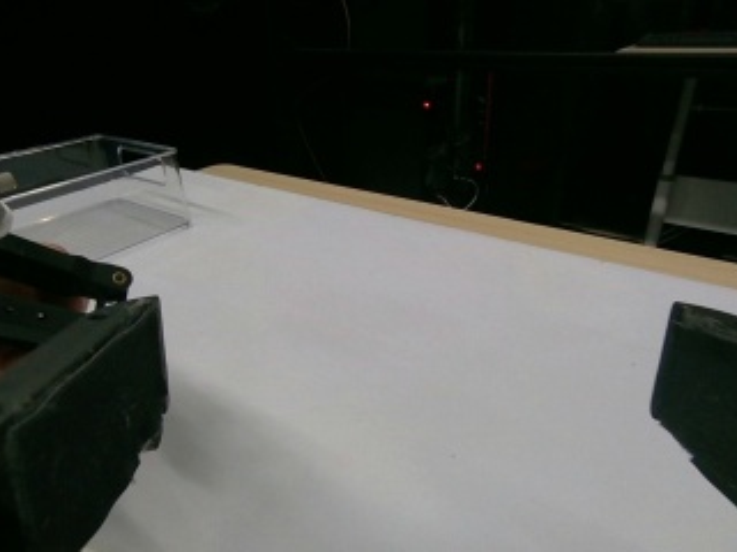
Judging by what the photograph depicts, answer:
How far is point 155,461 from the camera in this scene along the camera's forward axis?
0.240 metres

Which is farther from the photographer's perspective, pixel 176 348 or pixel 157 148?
pixel 157 148

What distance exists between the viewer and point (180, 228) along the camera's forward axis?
19.69 inches

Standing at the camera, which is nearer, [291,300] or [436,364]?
[436,364]

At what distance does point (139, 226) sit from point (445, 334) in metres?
0.323

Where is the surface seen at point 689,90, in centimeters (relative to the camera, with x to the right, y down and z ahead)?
(84.1, -48.6, 132.0)

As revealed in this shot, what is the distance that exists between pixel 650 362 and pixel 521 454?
0.110m

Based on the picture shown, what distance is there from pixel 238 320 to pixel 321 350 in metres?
0.071

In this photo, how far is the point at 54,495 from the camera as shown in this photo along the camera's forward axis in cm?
6.2

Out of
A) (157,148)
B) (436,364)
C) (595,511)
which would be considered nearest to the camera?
(595,511)

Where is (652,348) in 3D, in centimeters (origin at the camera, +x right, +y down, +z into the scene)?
(16.9, 4.3, 29.9)

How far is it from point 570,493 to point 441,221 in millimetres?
338

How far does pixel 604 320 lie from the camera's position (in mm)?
326

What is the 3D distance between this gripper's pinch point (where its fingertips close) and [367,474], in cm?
14.2

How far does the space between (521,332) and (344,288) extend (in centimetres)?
13.2

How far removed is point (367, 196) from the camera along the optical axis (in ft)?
1.923

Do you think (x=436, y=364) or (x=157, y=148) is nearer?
(x=436, y=364)

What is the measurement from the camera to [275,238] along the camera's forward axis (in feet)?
1.532

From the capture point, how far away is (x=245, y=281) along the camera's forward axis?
1.294ft

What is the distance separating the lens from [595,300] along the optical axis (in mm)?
349

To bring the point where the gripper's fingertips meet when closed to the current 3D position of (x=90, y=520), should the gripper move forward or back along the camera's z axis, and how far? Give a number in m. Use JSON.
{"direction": "back", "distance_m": 0.043}

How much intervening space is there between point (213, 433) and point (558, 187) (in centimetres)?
138.7

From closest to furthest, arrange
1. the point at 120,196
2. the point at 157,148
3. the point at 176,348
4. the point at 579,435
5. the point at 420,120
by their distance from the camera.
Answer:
the point at 579,435
the point at 176,348
the point at 120,196
the point at 157,148
the point at 420,120

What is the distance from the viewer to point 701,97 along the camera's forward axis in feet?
4.790

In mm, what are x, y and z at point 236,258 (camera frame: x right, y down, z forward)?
(-115, -15, 431)

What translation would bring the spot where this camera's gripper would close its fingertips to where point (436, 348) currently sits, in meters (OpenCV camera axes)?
(0.035, 0.036, 0.196)

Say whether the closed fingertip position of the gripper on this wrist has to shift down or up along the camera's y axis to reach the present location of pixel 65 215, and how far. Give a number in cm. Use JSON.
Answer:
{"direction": "up", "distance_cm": 5.9}
